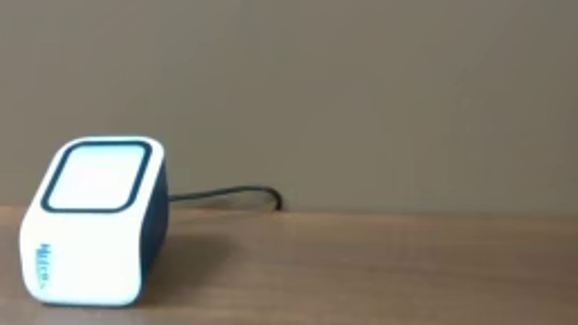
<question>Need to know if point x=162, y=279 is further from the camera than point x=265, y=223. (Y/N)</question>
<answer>N</answer>
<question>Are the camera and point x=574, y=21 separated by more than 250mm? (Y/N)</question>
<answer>Y</answer>
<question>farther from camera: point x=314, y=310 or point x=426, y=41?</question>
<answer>Point x=426, y=41</answer>
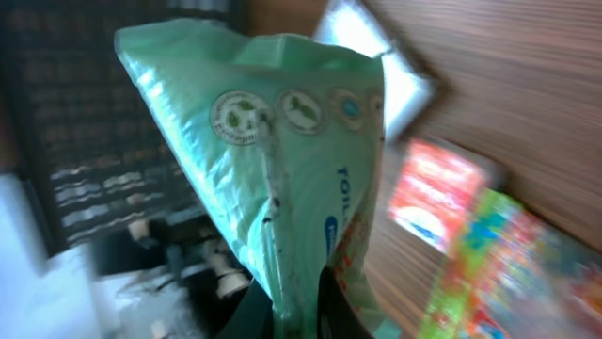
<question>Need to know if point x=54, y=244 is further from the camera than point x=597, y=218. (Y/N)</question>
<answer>Y</answer>
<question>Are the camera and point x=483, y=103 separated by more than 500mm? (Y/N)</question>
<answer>N</answer>
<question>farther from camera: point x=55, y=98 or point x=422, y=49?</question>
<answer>Point x=55, y=98</answer>
